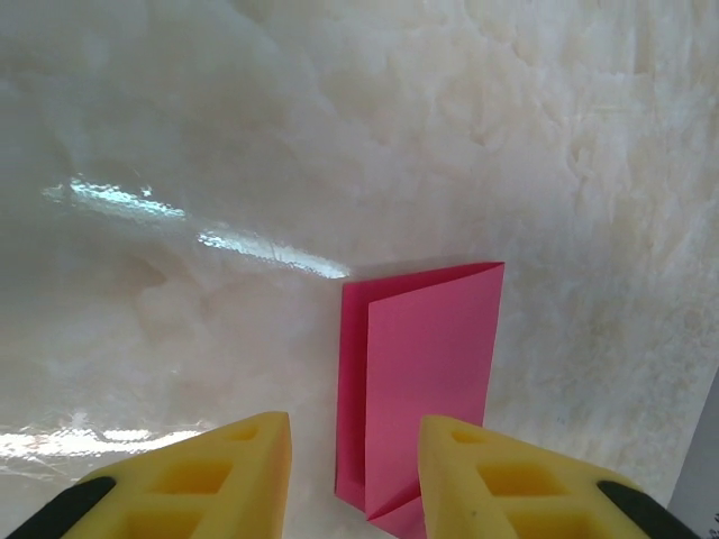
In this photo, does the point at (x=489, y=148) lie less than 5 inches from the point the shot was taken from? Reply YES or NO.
NO
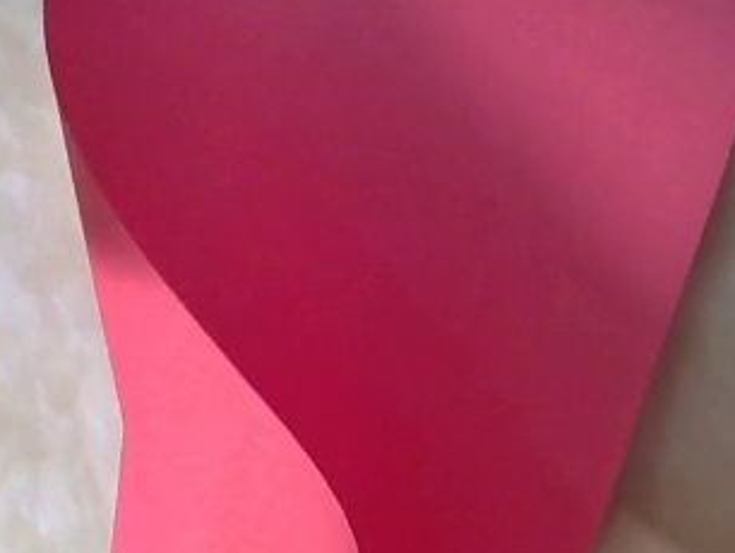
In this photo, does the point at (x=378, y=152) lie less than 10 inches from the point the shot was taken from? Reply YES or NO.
YES
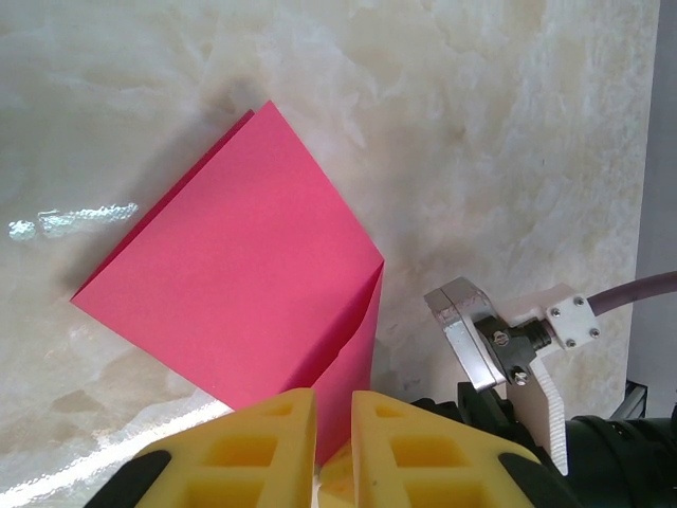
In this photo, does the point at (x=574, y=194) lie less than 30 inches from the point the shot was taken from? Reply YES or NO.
YES
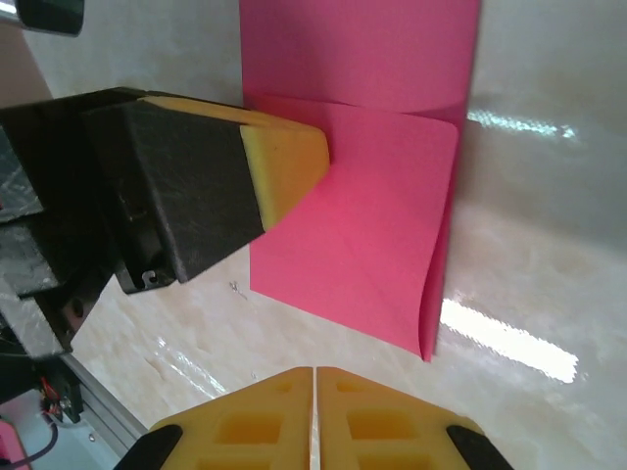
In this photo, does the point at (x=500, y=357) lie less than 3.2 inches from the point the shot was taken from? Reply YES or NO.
NO
